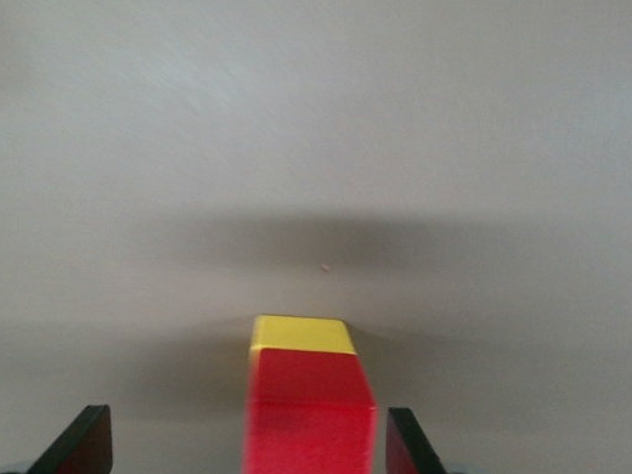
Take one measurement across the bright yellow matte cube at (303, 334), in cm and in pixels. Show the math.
Physical span ≈ 5.0 cm
Opposite edges: (255, 332), (349, 336)
Span in pixels = √((349 - 255)² + (336 - 332)²) = 94 px
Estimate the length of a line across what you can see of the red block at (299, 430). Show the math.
Physical span ≈ 4.9 cm
Opposite edges: (247, 428), (373, 435)
Span in pixels = √((373 - 247)² + (435 - 428)²) = 126 px
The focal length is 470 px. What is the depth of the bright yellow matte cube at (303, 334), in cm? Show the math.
Depth = focal length · physical span / span in pixels = 470 · 5.0 / 94 = 25.0 cm
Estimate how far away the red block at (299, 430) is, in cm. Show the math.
Depth = focal length · physical span / span in pixels = 470 · 4.9 / 126 = 18.3 cm
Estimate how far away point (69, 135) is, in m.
0.26
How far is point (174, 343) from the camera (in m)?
0.28
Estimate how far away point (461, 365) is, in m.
0.28
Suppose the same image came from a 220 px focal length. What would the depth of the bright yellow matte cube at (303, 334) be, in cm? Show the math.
Depth = focal length · physical span / span in pixels = 220 · 5.0 / 94 = 11.7 cm
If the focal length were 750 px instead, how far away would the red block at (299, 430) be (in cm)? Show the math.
Depth = focal length · physical span / span in pixels = 750 · 4.9 / 126 = 29.2 cm
